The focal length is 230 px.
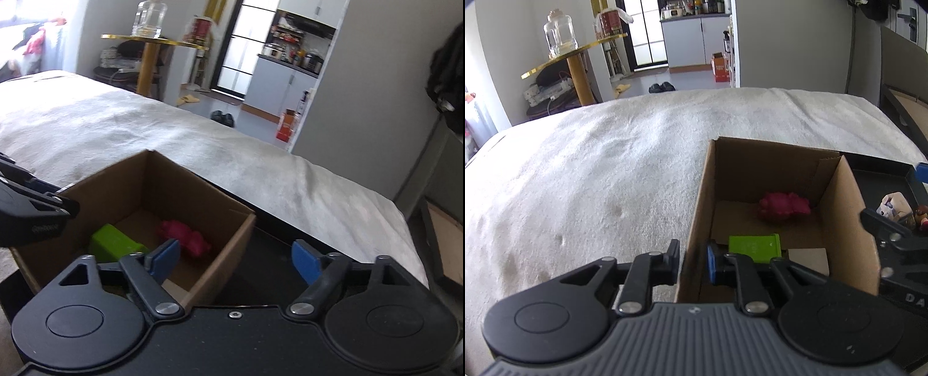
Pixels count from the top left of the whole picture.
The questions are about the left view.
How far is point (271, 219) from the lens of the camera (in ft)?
1.08

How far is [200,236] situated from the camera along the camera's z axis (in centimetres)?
25.2

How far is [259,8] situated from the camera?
238.1 centimetres

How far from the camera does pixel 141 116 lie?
61.4 centimetres

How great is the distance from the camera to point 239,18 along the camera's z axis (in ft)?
8.31

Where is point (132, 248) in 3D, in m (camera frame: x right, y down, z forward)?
(-0.092, 0.056, 0.193)

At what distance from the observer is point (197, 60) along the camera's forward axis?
275.0 cm

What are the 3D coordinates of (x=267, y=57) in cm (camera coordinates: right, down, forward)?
(40.4, -147.6, 226.2)

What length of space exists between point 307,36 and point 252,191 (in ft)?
9.35

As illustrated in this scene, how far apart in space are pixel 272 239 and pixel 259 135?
1.85m

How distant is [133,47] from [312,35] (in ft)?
7.18

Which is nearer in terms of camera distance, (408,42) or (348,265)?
(348,265)

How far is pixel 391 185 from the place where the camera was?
135.9 centimetres

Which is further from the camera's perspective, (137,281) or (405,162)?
(405,162)

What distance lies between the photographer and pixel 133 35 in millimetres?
706

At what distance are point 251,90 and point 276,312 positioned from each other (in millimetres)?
2783
